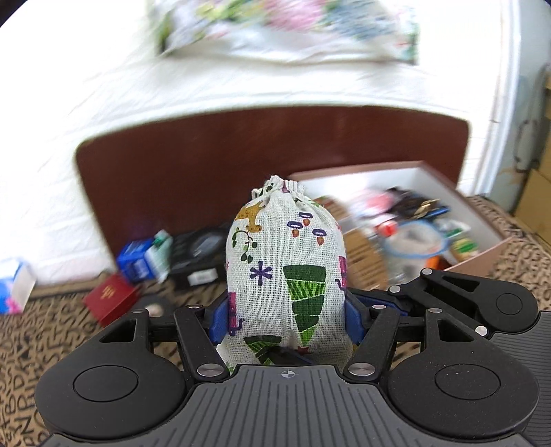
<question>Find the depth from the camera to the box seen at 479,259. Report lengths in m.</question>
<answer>0.288 m.</answer>
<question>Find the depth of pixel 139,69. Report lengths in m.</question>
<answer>0.276 m.</answer>
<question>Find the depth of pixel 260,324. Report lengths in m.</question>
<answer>0.120 m.</answer>
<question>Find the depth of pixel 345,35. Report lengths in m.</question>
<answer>0.318 m.</answer>
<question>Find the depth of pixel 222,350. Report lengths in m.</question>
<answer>0.124 m.</answer>
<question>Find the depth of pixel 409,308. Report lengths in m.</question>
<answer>0.136 m.</answer>
